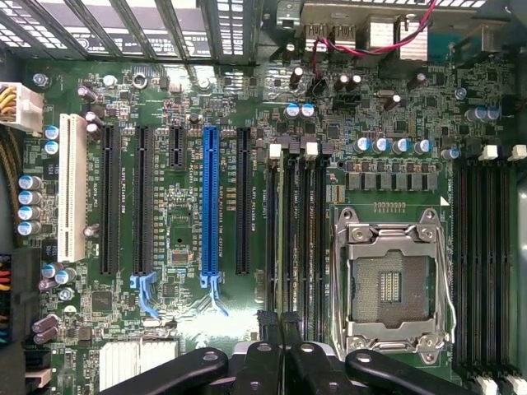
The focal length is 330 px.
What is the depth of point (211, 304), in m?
0.206
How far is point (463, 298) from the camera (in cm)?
21.5
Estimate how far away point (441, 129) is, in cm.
21.8
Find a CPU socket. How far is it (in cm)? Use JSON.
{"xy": [392, 304], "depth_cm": 21.1}
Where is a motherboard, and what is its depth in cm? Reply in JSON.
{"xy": [207, 197], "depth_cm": 20.0}
